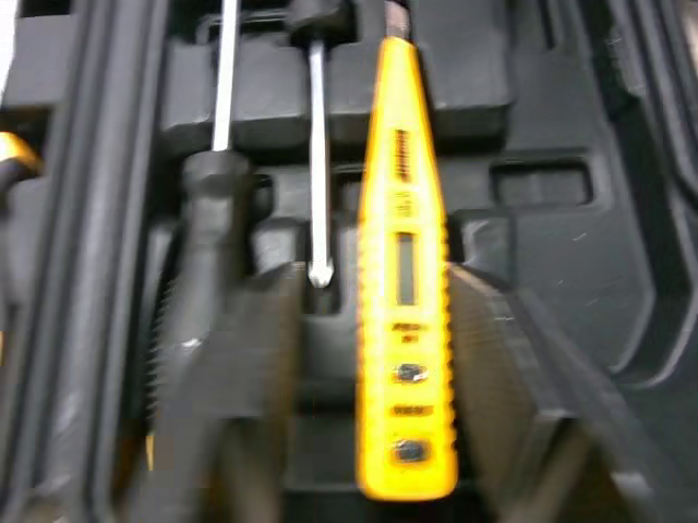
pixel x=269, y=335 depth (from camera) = 6.8 centimetres
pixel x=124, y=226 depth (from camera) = 10.2 centimetres
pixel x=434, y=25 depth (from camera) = 11.6 centimetres
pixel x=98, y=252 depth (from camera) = 9.9 centimetres
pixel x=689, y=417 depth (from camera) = 9.4 centimetres
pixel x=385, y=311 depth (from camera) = 9.1 centimetres
